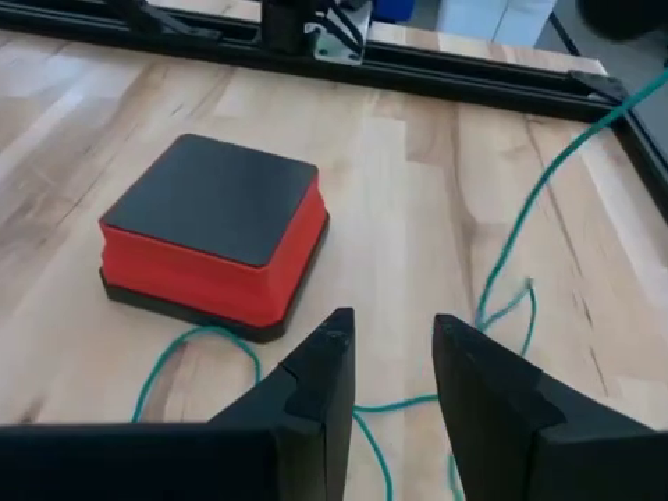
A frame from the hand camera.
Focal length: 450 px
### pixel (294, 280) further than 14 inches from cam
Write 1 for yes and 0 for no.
0

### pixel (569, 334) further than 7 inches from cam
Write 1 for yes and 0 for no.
1

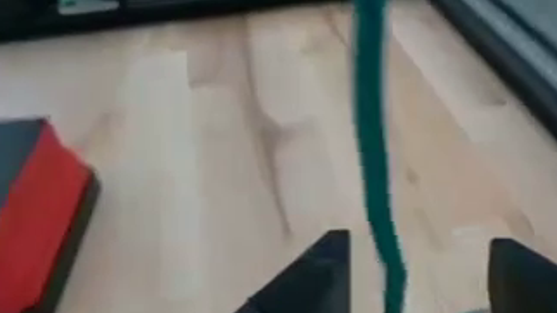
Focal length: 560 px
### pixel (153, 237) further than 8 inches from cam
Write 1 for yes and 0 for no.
1

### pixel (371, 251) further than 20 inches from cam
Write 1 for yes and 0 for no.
0

